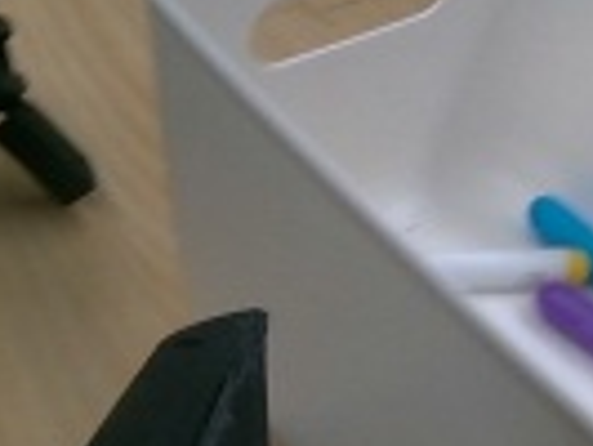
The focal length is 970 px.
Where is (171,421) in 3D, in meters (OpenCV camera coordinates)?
(-0.010, 0.016, 0.078)

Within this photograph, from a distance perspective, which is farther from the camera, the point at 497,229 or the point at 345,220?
the point at 497,229

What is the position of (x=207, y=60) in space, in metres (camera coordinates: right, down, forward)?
(-0.019, -0.036, 0.225)

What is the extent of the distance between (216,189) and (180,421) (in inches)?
7.12

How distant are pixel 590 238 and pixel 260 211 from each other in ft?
0.585

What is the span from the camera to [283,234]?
0.229m

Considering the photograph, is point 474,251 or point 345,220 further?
point 474,251

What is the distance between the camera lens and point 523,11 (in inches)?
14.35

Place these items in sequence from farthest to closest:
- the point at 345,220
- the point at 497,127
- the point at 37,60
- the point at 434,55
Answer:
the point at 37,60 → the point at 497,127 → the point at 434,55 → the point at 345,220

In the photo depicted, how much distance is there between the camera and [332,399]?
0.251 metres

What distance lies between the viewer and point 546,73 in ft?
1.229

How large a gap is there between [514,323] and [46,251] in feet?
0.590

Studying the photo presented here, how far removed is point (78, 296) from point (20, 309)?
0.020 m

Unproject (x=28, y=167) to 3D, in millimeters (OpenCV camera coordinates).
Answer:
(-101, -20, 393)

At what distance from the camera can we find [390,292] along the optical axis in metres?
0.194

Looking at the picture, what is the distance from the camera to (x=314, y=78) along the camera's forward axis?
0.337 m

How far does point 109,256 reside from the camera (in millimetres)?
384

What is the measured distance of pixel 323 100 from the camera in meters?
0.345

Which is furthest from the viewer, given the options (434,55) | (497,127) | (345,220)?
(497,127)

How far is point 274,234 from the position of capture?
23.5cm
